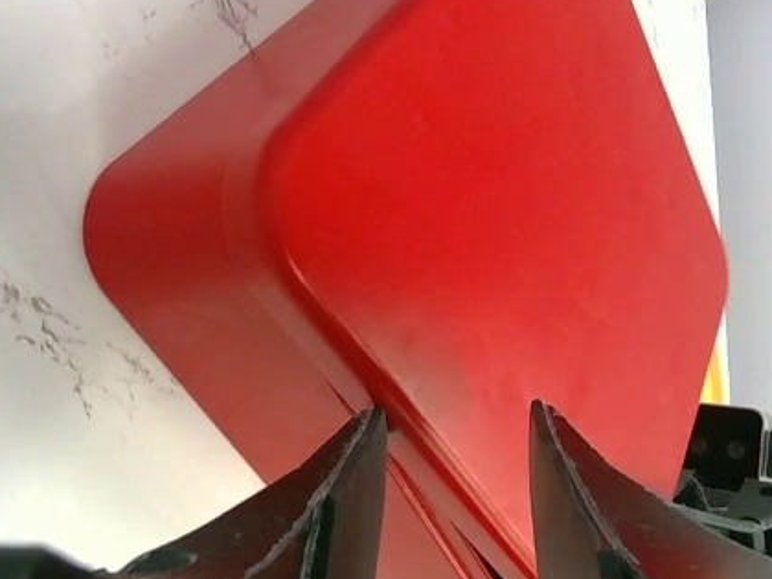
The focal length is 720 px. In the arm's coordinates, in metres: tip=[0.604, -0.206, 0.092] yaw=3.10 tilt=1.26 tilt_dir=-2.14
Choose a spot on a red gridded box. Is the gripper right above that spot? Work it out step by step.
Red gridded box: at (427, 208)
Spot straight below the gripper: (433, 419)
Error right in the image: about -0.001 m
Error up in the image: about 0.045 m
Image right, in the arm's axes = (cos(yaw), sin(yaw)) = (cos(3.10), sin(3.10)) = (-0.999, 0.042)
Image up, in the arm's axes = (-sin(yaw), cos(yaw)) = (-0.042, -0.999)
Move = error right * image right + error up * image up = -0.001 * (-0.999, 0.042) + 0.045 * (-0.042, -0.999) = (-0.001, -0.045) m
Target = tip + move = (0.604, -0.206) + (-0.001, -0.045) = (0.603, -0.251) m
Length of the move = sqrt((-0.001)^2 + (-0.045)^2) = 0.045 m
Lined up (within 0.02 m)? 0.045 >= 0.02, so no
